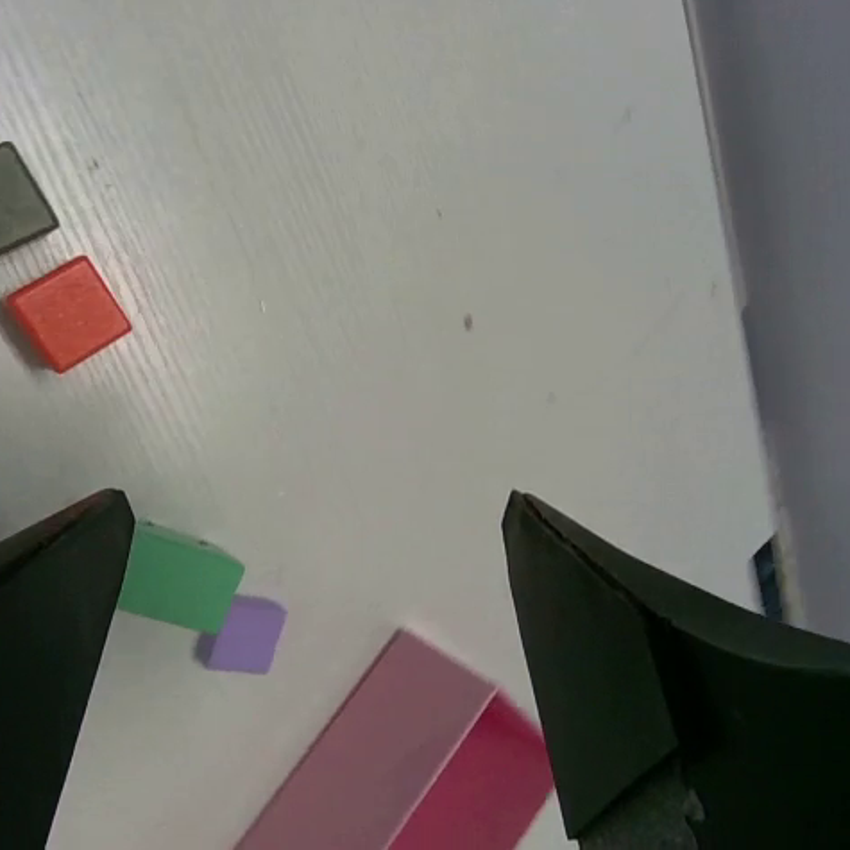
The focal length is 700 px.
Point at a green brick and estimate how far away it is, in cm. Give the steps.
Position in the image: (179, 580)
Edges: (170, 621), (192, 538)
Size in pixels = sqrt((192 - 170)**2 + (621 - 538)**2) = 86 px
Actual size ~ 3.2 cm
Depth = focal length * actual size / size in pixels = 700 * 3.2 / 86 = 26.0 cm
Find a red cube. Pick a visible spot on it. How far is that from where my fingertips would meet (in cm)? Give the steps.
Where the fingertips would meet: at (316, 509), depth ~ 14.9 cm
Red cube: at (68, 312), depth ~ 23.2 cm
Ahead = object depth - fingertip depth = 23.2 - 14.9 = 8.3 cm
Right of the fingertips ~ -8.6 cm
Down from the fingertips ~ -5.6 cm
Distance = sqrt(ahead**2 + right**2 + down**2) = sqrt(8.3**2 + (-8.6)**2 + (-5.6)**2) = 13.2 cm
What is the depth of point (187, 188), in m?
0.274
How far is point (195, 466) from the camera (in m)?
0.291
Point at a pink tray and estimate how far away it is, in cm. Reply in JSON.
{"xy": [426, 761], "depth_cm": 29.4}
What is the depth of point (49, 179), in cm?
24.9
